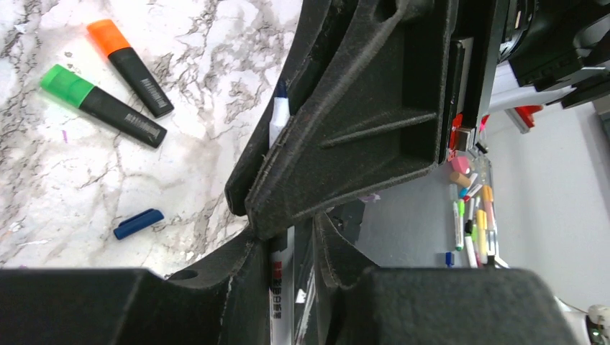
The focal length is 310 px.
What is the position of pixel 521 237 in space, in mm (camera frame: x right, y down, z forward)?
(1507, 434, 2176)

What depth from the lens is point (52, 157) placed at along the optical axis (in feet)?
0.86

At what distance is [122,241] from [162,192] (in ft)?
0.19

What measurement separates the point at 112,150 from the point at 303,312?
27.0 centimetres

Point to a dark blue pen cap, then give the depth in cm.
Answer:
(138, 223), 28.0 cm

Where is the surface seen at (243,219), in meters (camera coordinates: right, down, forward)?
(-0.074, 0.050, 0.358)

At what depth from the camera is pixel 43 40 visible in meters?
0.28

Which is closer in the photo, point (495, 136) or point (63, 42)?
point (63, 42)

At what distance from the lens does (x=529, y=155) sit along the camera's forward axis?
7.930 ft

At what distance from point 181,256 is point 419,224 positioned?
43.0 centimetres

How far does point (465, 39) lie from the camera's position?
4.31 inches

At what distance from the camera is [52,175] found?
0.850 ft

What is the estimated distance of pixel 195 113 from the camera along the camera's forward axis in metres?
0.36

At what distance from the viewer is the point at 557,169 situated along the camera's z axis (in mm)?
2202

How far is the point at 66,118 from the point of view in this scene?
277 millimetres

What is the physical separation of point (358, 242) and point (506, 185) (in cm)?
248.8

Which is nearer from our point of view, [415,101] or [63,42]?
[415,101]
